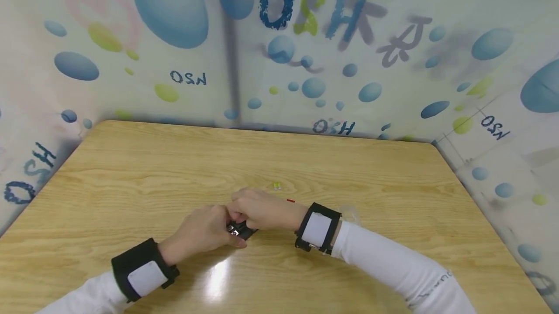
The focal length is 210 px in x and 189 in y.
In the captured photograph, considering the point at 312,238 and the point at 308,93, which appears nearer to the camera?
the point at 312,238

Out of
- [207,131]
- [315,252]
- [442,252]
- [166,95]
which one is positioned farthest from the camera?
[207,131]

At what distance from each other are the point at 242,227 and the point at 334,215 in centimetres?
17.8

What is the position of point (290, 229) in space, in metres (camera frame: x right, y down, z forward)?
(0.011, 0.130, 0.334)

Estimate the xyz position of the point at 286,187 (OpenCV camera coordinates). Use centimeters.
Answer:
(0.6, 8.4, 49.6)

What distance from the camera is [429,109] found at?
544 millimetres

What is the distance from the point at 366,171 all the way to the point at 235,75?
437 mm

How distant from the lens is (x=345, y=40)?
1.425ft

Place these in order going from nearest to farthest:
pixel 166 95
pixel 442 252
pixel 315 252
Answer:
pixel 315 252, pixel 442 252, pixel 166 95

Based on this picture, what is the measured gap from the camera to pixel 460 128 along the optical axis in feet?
2.03

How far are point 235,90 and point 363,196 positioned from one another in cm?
42.8

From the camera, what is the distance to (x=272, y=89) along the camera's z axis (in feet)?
1.74

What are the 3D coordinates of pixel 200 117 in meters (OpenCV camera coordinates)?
(-0.226, -0.119, 0.565)

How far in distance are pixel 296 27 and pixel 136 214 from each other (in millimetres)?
525

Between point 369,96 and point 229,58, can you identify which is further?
point 369,96

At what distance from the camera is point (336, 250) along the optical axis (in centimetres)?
30.5

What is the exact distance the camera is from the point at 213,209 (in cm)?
35.5

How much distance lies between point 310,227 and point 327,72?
1.300 ft

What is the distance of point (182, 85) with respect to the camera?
0.49 metres

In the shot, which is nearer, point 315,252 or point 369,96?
point 315,252

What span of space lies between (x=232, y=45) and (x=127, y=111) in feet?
1.14

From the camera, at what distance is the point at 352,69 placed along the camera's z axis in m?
0.49

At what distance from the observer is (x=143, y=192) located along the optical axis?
44.1 cm
